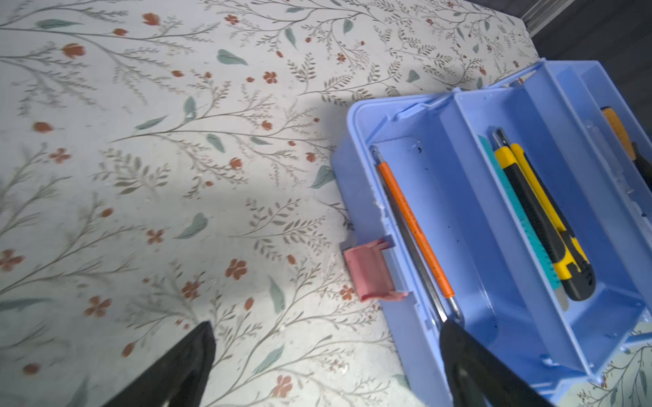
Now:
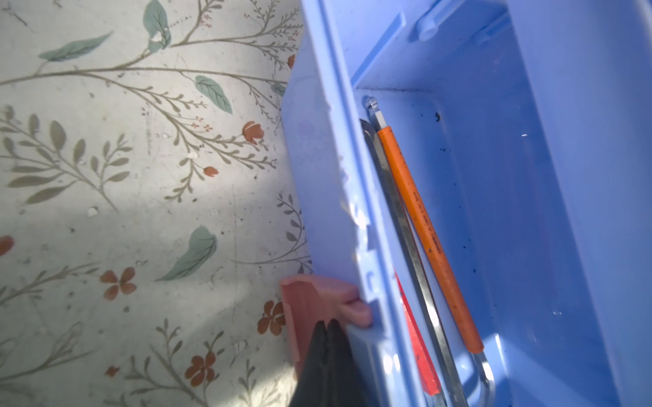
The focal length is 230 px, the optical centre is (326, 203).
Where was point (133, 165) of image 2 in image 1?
[169, 178]
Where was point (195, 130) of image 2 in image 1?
[203, 161]
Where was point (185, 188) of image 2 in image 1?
[194, 191]
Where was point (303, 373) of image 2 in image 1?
on the gripper
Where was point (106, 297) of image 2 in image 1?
[147, 243]
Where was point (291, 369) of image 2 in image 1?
[244, 302]
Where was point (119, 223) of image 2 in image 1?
[159, 206]
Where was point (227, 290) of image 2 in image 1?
[210, 249]
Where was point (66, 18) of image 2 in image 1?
[148, 108]
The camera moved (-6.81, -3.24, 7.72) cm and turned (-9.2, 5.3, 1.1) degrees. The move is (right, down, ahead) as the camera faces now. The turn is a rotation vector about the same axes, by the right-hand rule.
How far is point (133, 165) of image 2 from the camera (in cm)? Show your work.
Match in image 1: (169, 178)
Lens distortion: small
With the camera's turn undone = (169, 178) rotated by (9.2, -5.3, -1.1) degrees = (129, 140)
Shift in y = 140 - 165 = -25 px
Pixels from centre = 140 - 203 = -63 px
Depth = (focal length * move down - pixels from centre * move ahead) / shift = (230 * (-3.24) - (-63) * 7.72) / (-25) = (-745.2 - (-486.36)) / (-25) = -258.84 / (-25) = 10.4 cm
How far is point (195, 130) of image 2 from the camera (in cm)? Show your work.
Match in image 1: (203, 161)
Lens distortion: small
With the camera's turn undone = (203, 161) rotated by (9.2, -5.3, -1.1) degrees = (166, 120)
Shift in x = 166 - 195 = -29 px
Pixels from centre = 166 - 326 = -160 px
Depth = (focal length * move right - pixels from centre * move ahead) / shift = (230 * (-6.81) - (-160) * 7.72) / (-29) = (-1566.3 - (-1235.2)) / (-29) = -331.1 / (-29) = 11.4 cm
